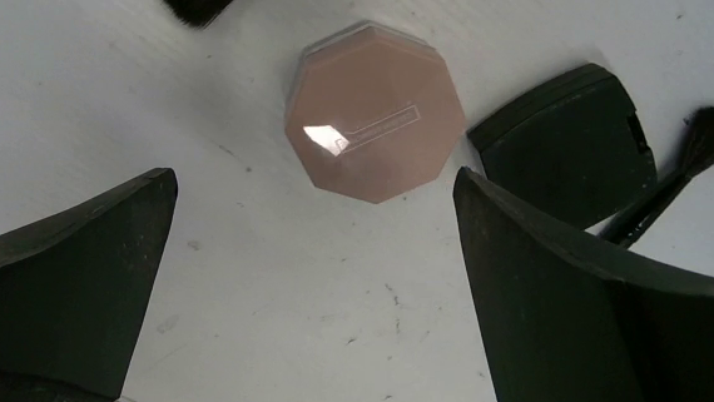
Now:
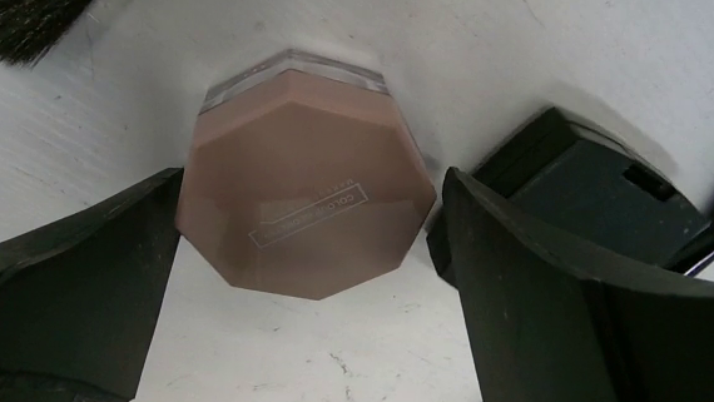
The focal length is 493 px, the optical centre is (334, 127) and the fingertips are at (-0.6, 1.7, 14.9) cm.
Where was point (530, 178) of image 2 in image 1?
[551, 104]
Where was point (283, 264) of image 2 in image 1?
[357, 169]
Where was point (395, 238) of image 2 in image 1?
[437, 151]
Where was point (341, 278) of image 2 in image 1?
[397, 183]
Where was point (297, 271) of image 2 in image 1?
[367, 175]
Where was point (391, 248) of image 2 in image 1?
[434, 159]
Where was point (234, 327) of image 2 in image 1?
[311, 256]
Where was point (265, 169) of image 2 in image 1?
[353, 91]
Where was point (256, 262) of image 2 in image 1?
[338, 166]
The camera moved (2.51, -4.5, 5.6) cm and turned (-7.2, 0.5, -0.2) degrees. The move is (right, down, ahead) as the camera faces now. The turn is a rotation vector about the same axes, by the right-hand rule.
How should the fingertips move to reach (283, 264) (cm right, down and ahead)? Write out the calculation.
Same point in image 1: (357, 169)
Lens distortion: small
Without the rotation = (357, 169) rotated by (7.2, -0.5, 0.2) degrees = (353, 107)
Parallax in y = 107 − 264 = -157 px
Pixels from centre = 107 − 127 = -20 px
Depth = (focal length × move down − pixels from centre × move ahead) / parallax = (493 × (-4.5) − (-20) × 5.6) / (-157) = (-2218.5 − (-112)) / (-157) = -2106.5 / (-157) = 13.4 cm
Right of the camera = (x − centre x) × depth / focal length = (283 − 334) × 13.4 / 493 = -1.4 cm
Down from the camera = (y − centre y) × depth / focal length = (264 − 127) × 13.4 / 493 = 3.7 cm
From the fingertips = (right, down, depth) − fingertips = (-1.4, 3.7, 13.4) − (-0.6, 1.7, 14.9) = (-0.8, 2.0, -1.5) cm
If I closed now, would that point be between the fingertips? maybe
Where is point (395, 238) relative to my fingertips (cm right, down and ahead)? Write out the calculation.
Same point in image 1: (437, 151)
Lens distortion: small
Without the rotation = (437, 151) rotated by (7.2, -0.5, 0.2) degrees = (433, 89)
Parallax in y = 89 − 238 = -149 px
Pixels from centre = 89 − 127 = -38 px
Depth = (focal length × move down − pixels from centre × move ahead) / parallax = (493 × (-4.5) − (-38) × 5.6) / (-149) = (-2218.5 − (-212.8)) / (-149) = -2005.7 / (-149) = 13.5 cm
Right of the camera = (x − centre x) × depth / focal length = (395 − 334) × 13.5 / 493 = 1.7 cm
Down from the camera = (y − centre y) × depth / focal length = (238 − 127) × 13.5 / 493 = 3.0 cm
From the fingertips = (right, down, depth) − fingertips = (1.7, 3.0, 13.5) − (-0.6, 1.7, 14.9) = (2.3, 1.3, -1.4) cm
If I closed now, would that point be between the fingertips? maybe
